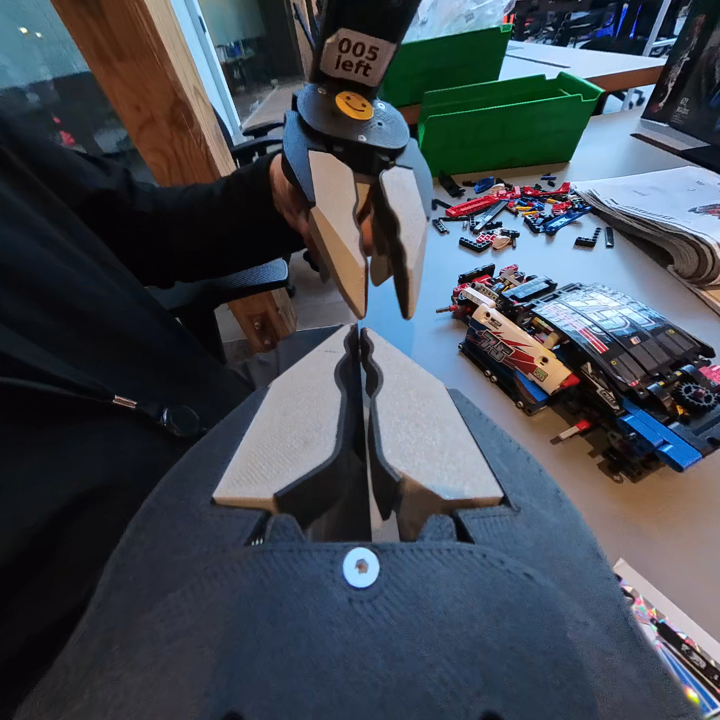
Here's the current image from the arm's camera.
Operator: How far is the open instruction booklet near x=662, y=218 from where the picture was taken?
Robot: approx. 35.5 cm
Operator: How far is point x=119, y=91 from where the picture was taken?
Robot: approx. 70.3 cm
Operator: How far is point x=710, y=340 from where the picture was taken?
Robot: approx. 28.1 cm
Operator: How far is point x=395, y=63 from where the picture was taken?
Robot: approx. 64.0 cm
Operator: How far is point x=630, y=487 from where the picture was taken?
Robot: approx. 21.3 cm
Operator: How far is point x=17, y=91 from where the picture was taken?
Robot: approx. 263.5 cm
